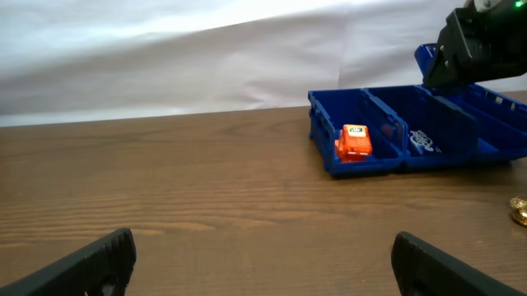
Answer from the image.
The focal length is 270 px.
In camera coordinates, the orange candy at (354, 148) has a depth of 39 centimetres.
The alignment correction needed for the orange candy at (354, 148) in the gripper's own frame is 12 centimetres to the right and 10 centimetres down.
